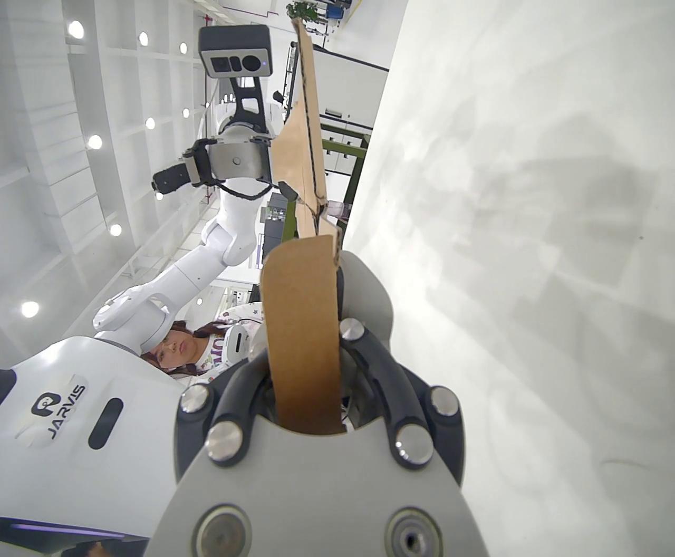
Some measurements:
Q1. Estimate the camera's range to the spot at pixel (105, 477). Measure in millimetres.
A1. 291 mm

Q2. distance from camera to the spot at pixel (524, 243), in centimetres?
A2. 18.8 cm

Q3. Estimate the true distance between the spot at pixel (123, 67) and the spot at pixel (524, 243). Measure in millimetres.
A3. 6294 mm

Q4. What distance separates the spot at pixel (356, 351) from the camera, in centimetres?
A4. 8.1 cm

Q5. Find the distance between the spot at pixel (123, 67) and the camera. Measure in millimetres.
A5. 3966 mm

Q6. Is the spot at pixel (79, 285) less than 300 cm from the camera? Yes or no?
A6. No

